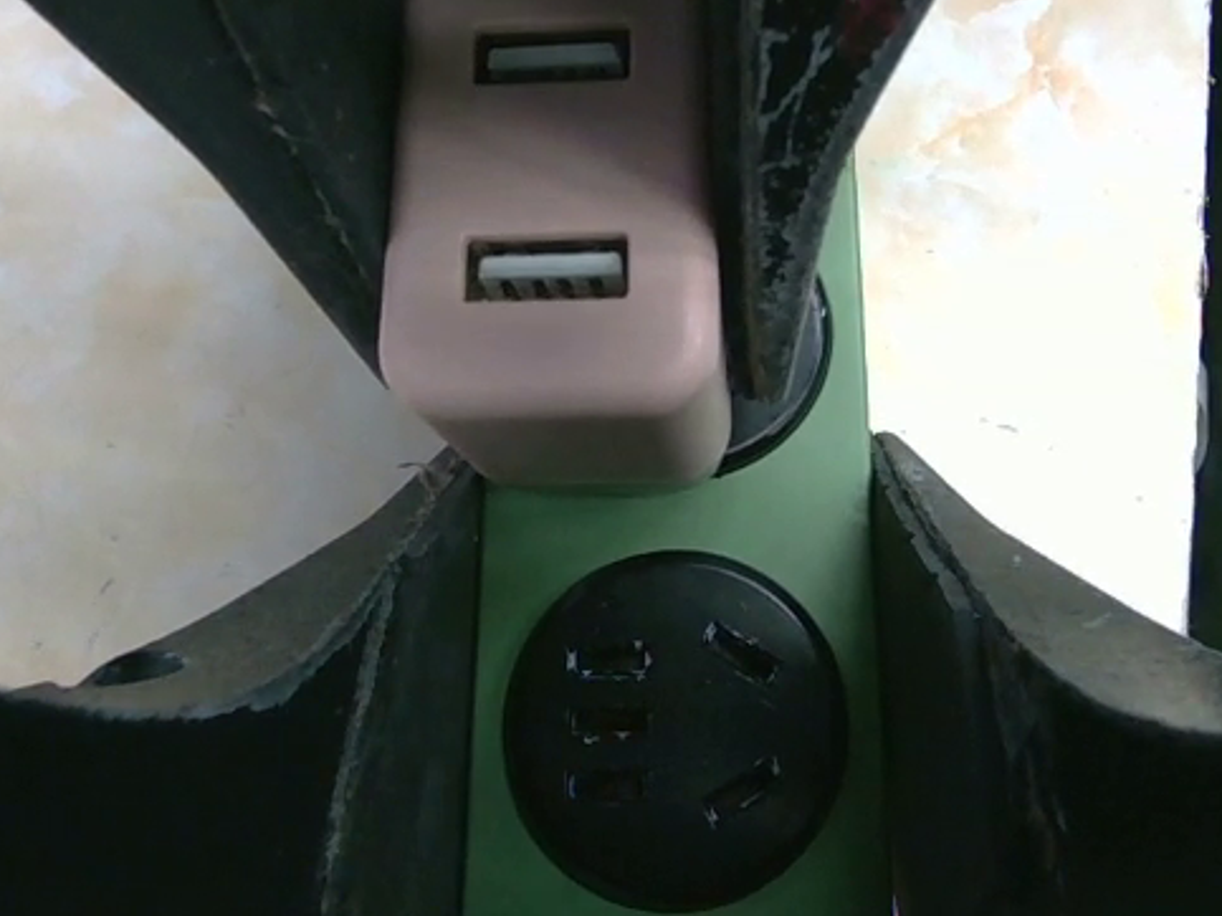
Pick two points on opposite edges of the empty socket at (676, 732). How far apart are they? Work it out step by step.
True size: about 3.6 cm
Endpoints: (502, 732), (846, 732)
Apparent size = 846 - 502 = 344 px
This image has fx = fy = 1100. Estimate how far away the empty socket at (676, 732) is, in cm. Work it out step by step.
Depth = focal length * true size / apparent size = 1100 * 3.6 / 344 = 11.5 cm
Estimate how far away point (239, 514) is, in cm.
15.8
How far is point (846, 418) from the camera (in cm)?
13.0
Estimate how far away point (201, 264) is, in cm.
17.2
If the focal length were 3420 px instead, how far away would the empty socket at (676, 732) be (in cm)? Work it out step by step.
Depth = focal length * true size / apparent size = 3420 * 3.6 / 344 = 35.8 cm
